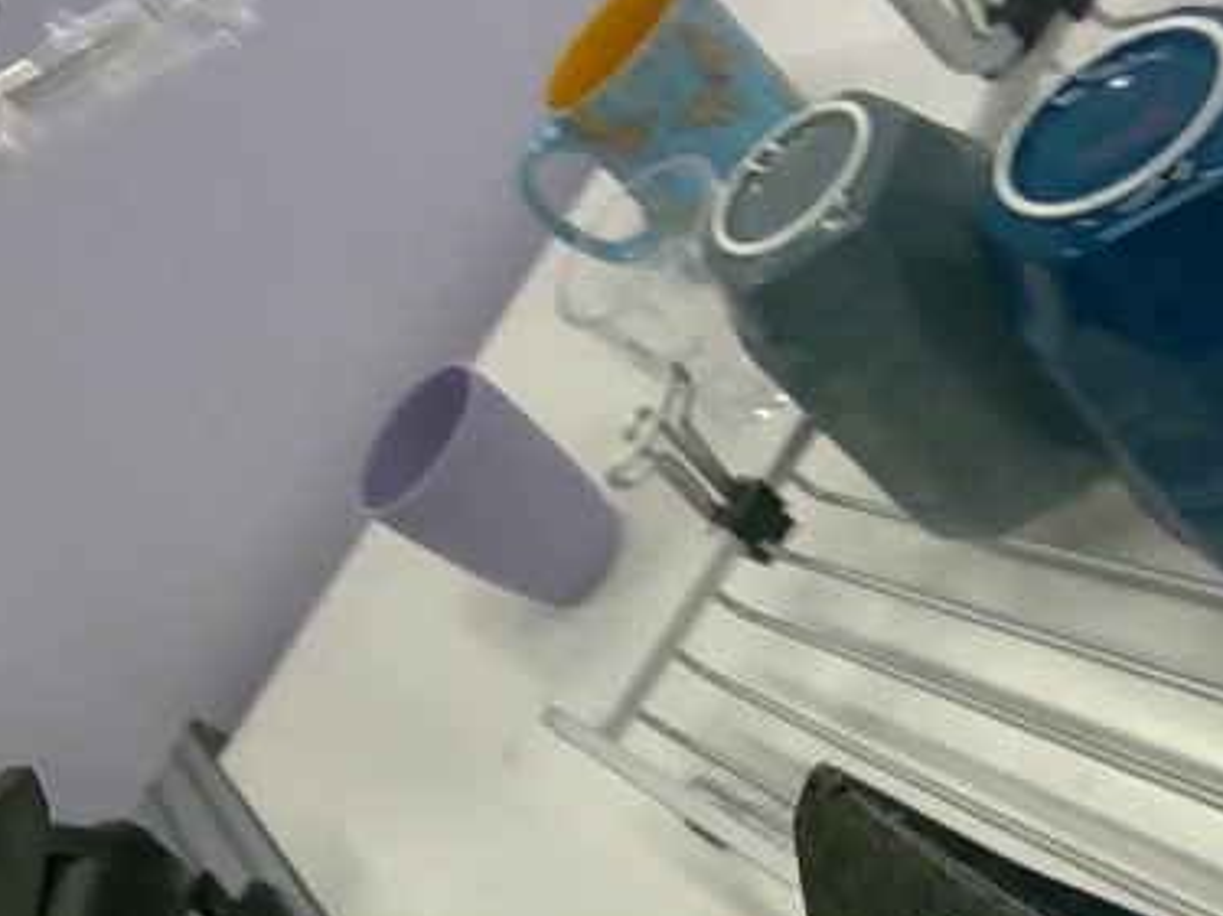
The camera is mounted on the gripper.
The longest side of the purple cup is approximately 12 cm.
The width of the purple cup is 7 cm.
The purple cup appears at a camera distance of 53 cm.
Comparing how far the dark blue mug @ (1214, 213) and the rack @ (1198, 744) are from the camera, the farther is the rack.
